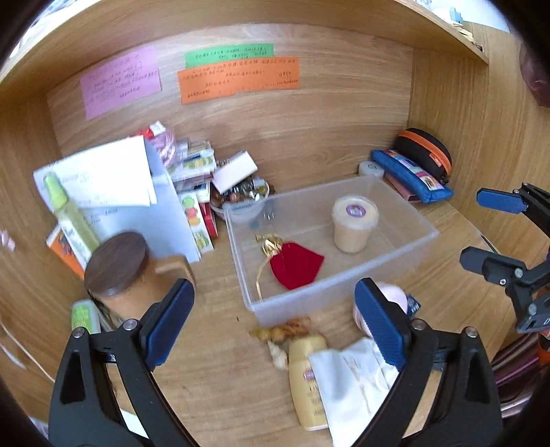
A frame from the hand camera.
Of the white cloth at pixel (354, 385) and the lidded cream tub at pixel (354, 224), nearest the camera position is the white cloth.
The white file holder at pixel (144, 213) appears at a camera distance of 0.245 m.
In the comparison between the yellow bottle at pixel (308, 378) and the red velvet pouch at pixel (297, 265), the closer to the camera is the yellow bottle.
Measured end to end, the lidded cream tub at pixel (354, 224) is approximately 0.086 m.
